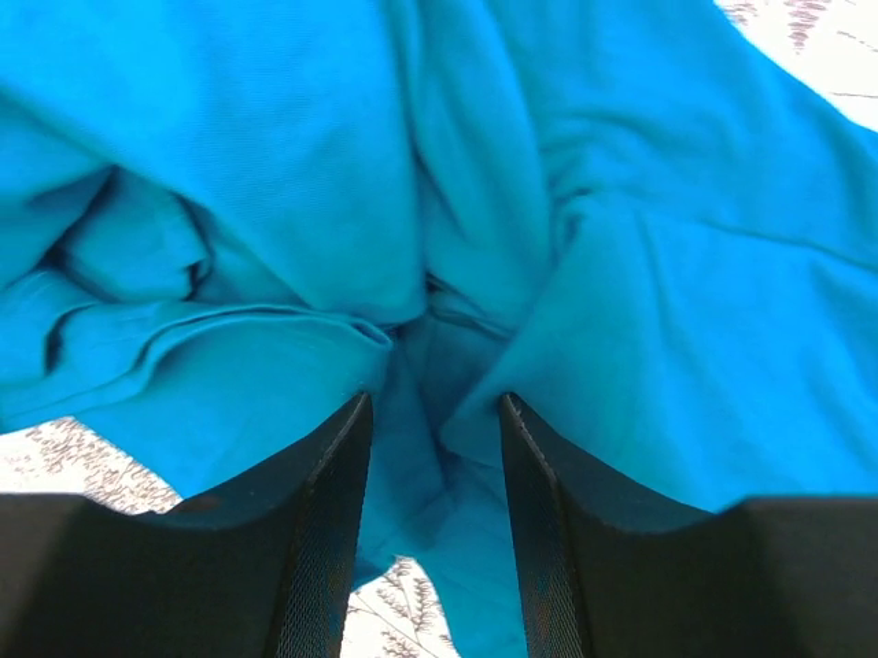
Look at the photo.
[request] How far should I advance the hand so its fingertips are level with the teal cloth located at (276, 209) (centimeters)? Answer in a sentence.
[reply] In the gripper's forward direction, the gap from the tips to the teal cloth located at (276, 209) measures 2.1 centimeters.
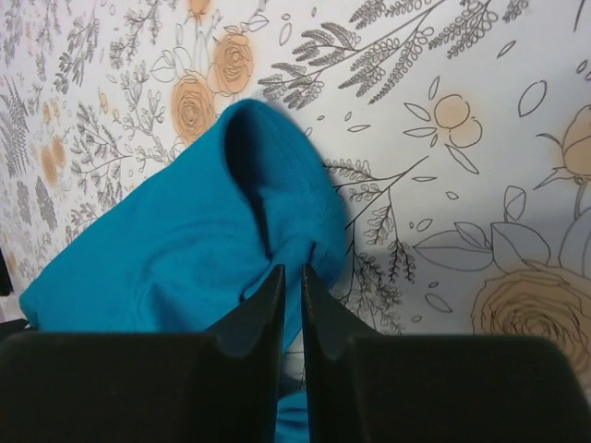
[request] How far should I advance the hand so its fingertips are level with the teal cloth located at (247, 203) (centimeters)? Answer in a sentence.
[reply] In the gripper's forward direction, the gap from the tips to the teal cloth located at (247, 203) measures 3.4 centimeters.
